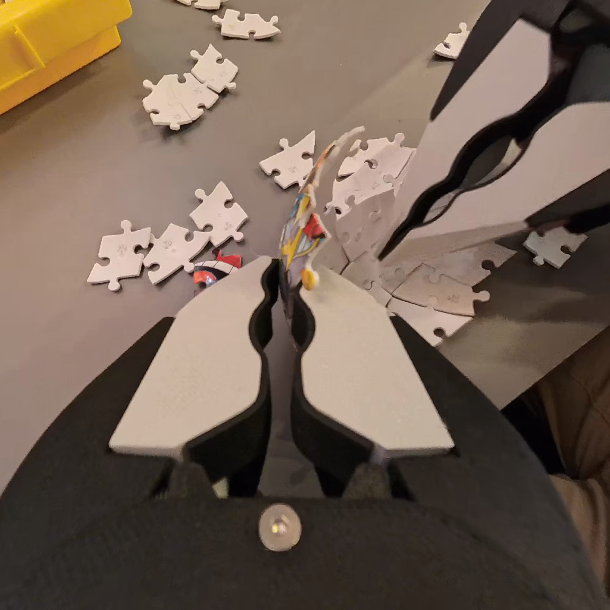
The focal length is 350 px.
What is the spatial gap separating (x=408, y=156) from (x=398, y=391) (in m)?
0.18

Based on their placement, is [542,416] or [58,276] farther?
[542,416]

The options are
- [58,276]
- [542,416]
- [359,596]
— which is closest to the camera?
[359,596]

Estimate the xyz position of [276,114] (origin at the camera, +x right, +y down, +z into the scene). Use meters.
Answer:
(-0.020, -0.124, 0.217)

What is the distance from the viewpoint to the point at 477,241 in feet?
0.47

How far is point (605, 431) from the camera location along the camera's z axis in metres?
0.28

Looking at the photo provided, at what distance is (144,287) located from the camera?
0.18 m

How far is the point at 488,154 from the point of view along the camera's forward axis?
0.16 meters

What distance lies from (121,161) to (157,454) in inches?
7.77

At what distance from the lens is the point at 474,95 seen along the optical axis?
0.14 metres

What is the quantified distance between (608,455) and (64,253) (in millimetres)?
392

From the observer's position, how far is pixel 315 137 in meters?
0.21

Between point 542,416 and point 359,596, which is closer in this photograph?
point 359,596

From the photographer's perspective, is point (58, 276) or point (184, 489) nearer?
point (184, 489)

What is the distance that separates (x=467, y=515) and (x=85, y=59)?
29.5 centimetres

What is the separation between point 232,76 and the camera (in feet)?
0.72

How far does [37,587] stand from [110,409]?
0.03m

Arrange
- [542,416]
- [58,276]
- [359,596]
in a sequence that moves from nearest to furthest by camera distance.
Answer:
[359,596], [58,276], [542,416]

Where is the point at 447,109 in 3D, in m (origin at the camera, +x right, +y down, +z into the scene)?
(0.057, -0.080, 0.141)

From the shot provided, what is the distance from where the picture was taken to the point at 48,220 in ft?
0.61

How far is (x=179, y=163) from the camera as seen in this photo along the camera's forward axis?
0.20 meters

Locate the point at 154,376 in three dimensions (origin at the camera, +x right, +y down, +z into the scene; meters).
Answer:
(-0.034, 0.015, 0.076)

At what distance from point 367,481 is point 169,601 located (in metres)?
0.03
